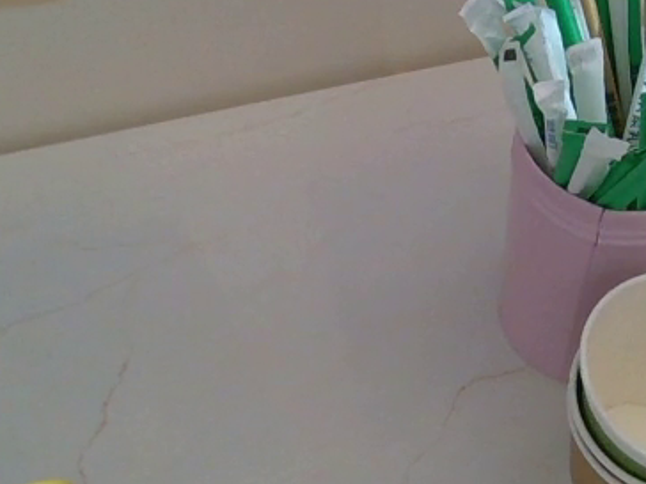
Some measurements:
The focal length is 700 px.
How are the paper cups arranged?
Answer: The paper cups are stacked inside one another.
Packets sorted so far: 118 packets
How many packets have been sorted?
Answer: 118 packets
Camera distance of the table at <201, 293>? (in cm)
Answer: ~47.6cm.
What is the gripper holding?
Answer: Nothing visible
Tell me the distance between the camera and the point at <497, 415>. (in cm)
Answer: ~38.8cm.
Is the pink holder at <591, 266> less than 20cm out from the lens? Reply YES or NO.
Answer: NO.
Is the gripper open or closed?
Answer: Can't tell, gripper not visible
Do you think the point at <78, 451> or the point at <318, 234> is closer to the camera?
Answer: The point at <78, 451>.
